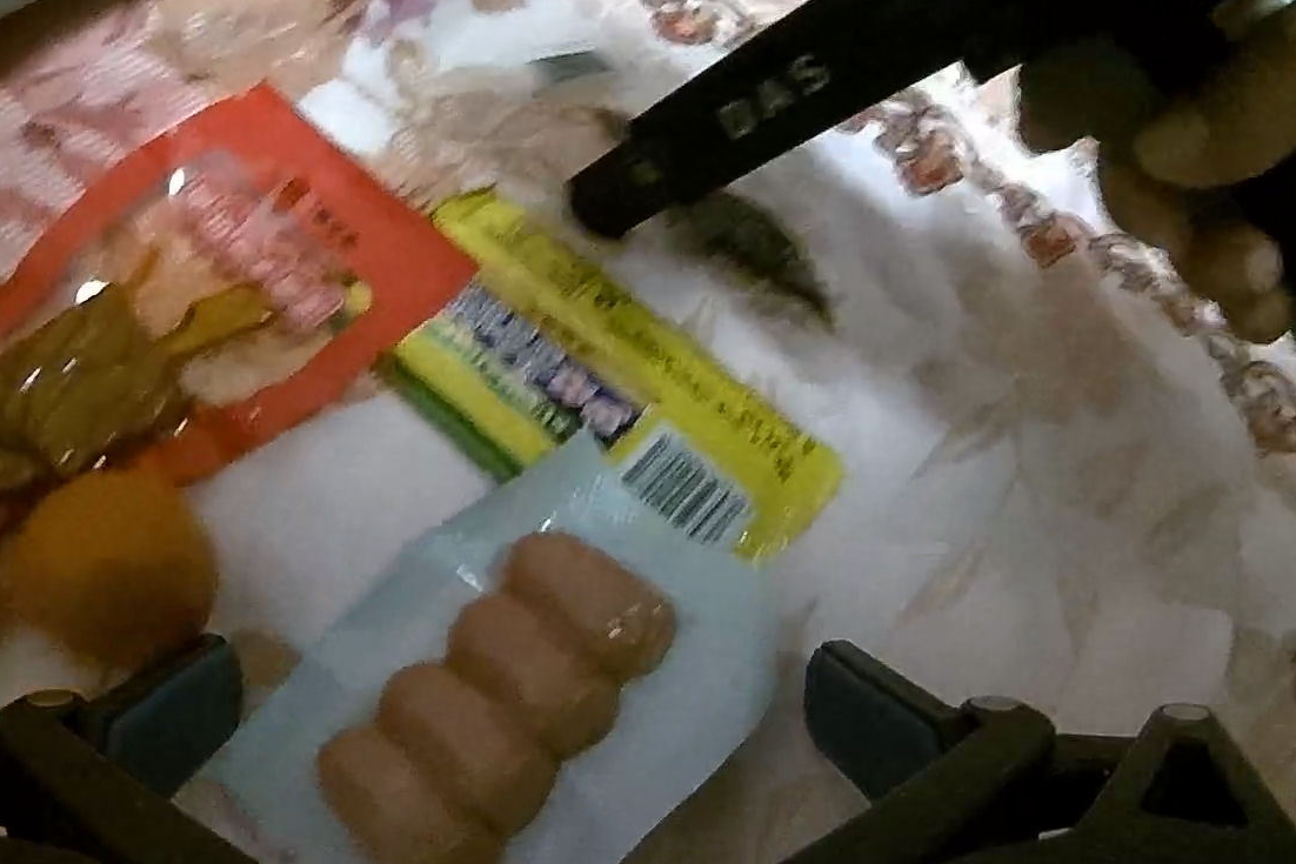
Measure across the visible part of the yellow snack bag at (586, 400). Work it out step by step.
Actual size ≈ 8.2 cm
Edge pixels: (454, 299), (779, 548)
Size in the image = √((779 − 454)² + (548 − 299)²) = 409 px
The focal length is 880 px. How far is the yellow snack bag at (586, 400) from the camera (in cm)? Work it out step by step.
Distance = focal length × actual size ÷ size in the image = 880 × 8.2 ÷ 409 = 17.6 cm
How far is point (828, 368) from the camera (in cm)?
19.5
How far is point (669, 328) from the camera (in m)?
0.184
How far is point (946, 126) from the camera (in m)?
0.258
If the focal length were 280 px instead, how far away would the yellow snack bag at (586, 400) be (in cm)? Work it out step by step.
Distance = focal length × actual size ÷ size in the image = 280 × 8.2 ÷ 409 = 5.6 cm
